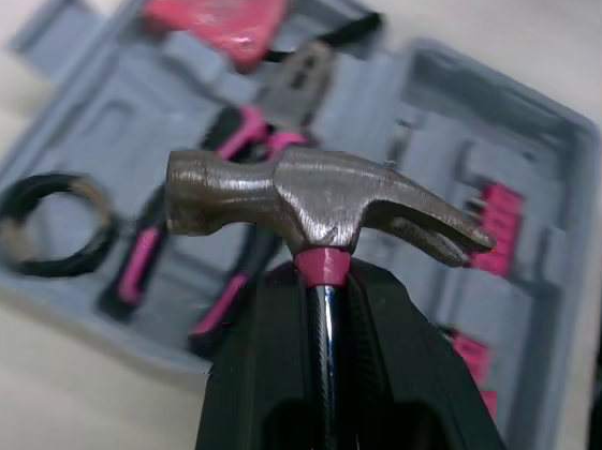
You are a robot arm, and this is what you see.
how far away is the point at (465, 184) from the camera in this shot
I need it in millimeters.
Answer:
204 millimeters
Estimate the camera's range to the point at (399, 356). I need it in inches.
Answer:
2.5 inches
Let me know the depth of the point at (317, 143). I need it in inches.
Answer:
7.8 inches
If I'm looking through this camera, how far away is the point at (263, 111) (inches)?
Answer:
7.9 inches
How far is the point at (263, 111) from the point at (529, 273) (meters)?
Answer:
0.144 meters
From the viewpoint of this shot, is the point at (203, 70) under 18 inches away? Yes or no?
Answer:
Yes
